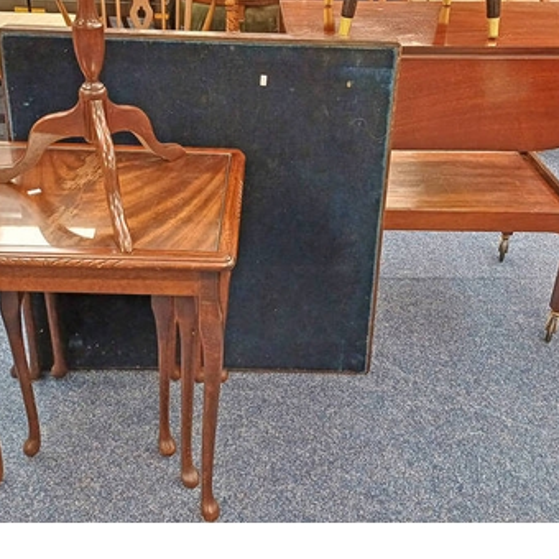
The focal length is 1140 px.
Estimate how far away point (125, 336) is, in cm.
241.2
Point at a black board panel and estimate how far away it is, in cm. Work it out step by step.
Position in the image: (283, 194)
Endpoints: (13, 27), (369, 362)
Size in pixels = sqrt((369 - 13)^2 + (362 - 27)^2) = 489 px
True size: about 94.6 cm
Depth = focal length * true size / size in pixels = 1140 * 94.6 / 489 = 220.5 cm
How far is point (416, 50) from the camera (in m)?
2.287
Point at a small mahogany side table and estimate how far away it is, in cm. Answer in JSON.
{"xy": [73, 260], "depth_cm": 179.4}
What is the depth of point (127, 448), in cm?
225.7
